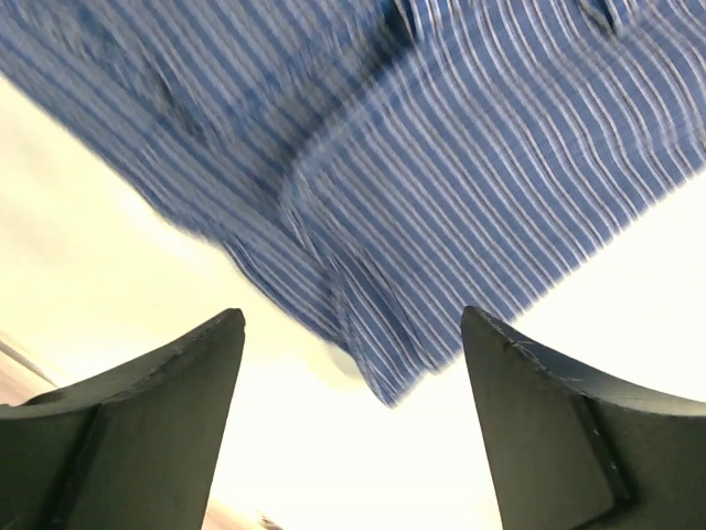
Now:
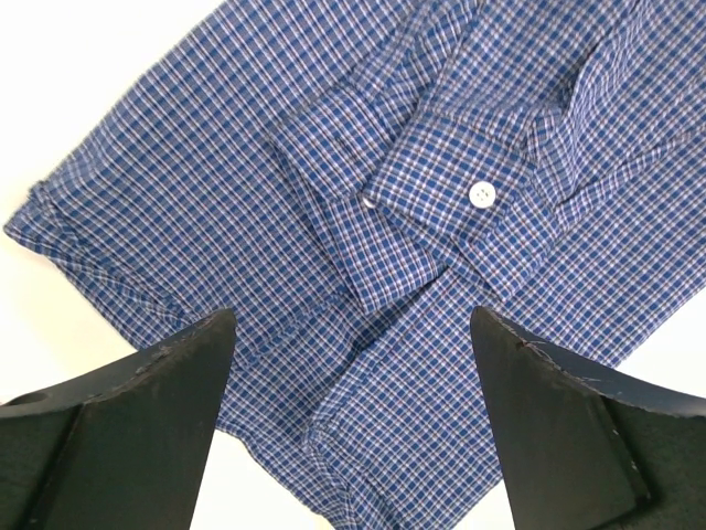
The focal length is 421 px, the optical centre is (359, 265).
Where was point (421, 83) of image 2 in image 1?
out of view
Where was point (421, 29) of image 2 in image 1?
out of view
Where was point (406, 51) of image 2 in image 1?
out of view
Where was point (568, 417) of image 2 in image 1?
on the gripper
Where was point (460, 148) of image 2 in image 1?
out of view
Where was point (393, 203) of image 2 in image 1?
out of view
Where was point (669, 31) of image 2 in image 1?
out of view
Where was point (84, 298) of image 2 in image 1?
out of view
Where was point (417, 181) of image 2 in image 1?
out of view
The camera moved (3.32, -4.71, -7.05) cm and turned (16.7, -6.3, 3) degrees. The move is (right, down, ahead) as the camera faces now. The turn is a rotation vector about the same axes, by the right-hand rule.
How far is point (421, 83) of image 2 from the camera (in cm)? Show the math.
In image 1: out of view, so can't triangulate
Depth ~ 22.2 cm
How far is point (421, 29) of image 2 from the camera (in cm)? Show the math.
In image 1: out of view, so can't triangulate
Depth ~ 21.9 cm
